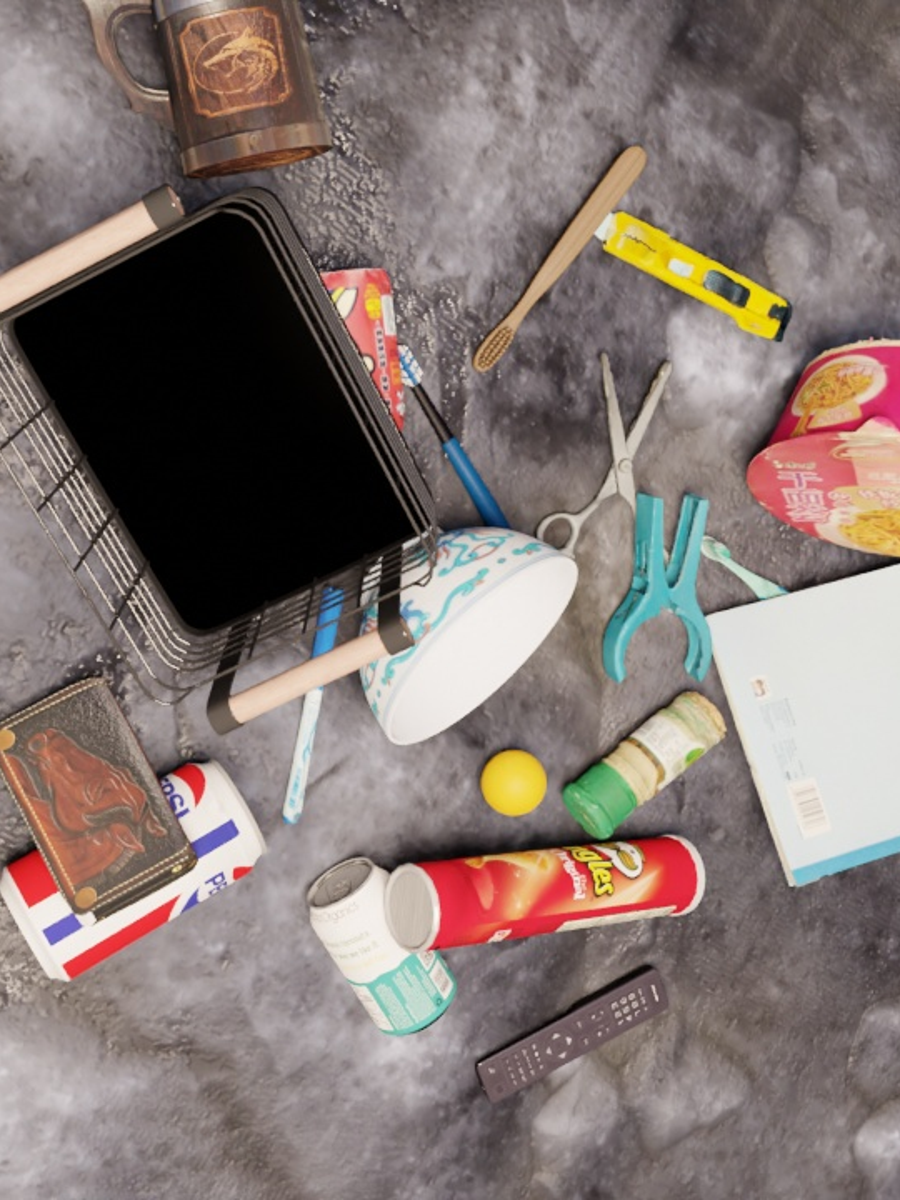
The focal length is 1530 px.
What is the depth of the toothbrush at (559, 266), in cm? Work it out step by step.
Opposite edges: (641, 147), (477, 372)
Real span across the line of sight ≈ 16.6 cm
Apparent span = √((641 − 477)² + (372 − 147)²) = 278 px
Distance = focal length × real span ÷ apparent span = 1530 × 16.6 ÷ 278 = 91.4 cm
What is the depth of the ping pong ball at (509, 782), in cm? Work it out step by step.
Opposite edges: (478, 782), (548, 782)
Real span across the line of sight ≈ 4.3 cm
Apparent span = 548 − 478 = 70 px
Distance = focal length × real span ÷ apparent span = 1530 × 4.3 ÷ 70 = 94.0 cm
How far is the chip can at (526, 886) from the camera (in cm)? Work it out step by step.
Opposite edges: (387, 912), (704, 873)
Real span across the line of sight ≈ 19.3 cm
Apparent span = √((704 − 387)² + (912 − 873)²) = 319 px
Distance = focal length × real span ÷ apparent span = 1530 × 19.3 ÷ 319 = 92.6 cm
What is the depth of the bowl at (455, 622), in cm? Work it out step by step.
Opposite edges: (533, 537), (393, 744)
Real span across the line of sight ≈ 14.3 cm
Apparent span = √((533 − 393)² + (744 − 537)²) = 250 px
Distance = focal length × real span ÷ apparent span = 1530 × 14.3 ÷ 250 = 87.5 cm
